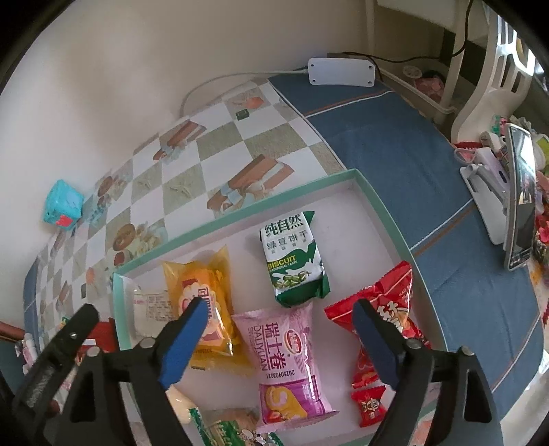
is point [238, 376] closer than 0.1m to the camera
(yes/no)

No

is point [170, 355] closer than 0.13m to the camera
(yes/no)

Yes

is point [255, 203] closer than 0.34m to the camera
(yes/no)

Yes

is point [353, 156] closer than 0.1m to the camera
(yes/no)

No

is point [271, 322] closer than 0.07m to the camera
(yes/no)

No

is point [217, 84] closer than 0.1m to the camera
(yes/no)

No

